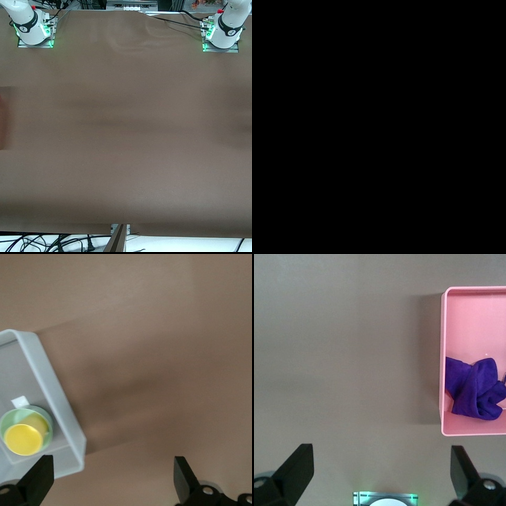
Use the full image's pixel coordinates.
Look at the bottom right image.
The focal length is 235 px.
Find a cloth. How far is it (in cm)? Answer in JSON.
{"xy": [477, 388], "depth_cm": 56.3}
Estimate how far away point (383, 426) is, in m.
0.637
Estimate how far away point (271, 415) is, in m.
0.631
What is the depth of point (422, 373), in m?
0.592
